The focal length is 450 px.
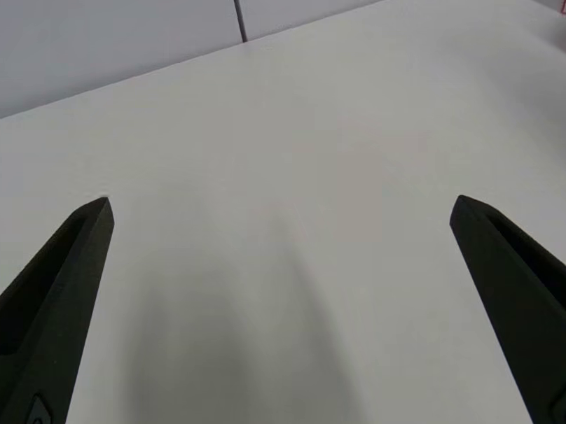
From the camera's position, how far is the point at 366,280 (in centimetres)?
30.4

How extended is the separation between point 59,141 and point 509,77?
0.461m

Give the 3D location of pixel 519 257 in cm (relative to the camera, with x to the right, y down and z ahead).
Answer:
(5.0, 1.0, 9.8)

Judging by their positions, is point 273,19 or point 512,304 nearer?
point 512,304

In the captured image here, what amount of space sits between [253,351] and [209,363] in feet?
0.093

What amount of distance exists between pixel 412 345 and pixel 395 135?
200 mm

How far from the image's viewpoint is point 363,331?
0.911ft

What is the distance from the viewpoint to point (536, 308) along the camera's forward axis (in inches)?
3.50

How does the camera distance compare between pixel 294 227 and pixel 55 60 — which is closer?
pixel 294 227

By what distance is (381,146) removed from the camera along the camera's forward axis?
0.395 meters

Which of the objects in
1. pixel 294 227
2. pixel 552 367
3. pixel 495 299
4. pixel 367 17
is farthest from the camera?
pixel 367 17

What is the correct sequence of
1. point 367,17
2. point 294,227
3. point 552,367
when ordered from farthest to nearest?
point 367,17
point 294,227
point 552,367

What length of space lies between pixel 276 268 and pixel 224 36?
364mm

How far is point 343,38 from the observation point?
0.540 metres

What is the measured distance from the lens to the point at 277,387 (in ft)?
0.855

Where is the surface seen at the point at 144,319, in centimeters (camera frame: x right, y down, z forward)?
(-9.7, 7.5, 30.7)

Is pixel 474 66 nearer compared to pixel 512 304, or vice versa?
pixel 512 304

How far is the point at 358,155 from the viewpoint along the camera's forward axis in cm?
39.2

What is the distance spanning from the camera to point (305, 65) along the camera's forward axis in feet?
1.674

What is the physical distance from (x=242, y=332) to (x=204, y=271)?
0.201ft

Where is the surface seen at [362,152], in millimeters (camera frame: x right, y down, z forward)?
(67, -51, 394)

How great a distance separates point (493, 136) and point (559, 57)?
0.444 feet

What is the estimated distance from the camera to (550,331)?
84mm
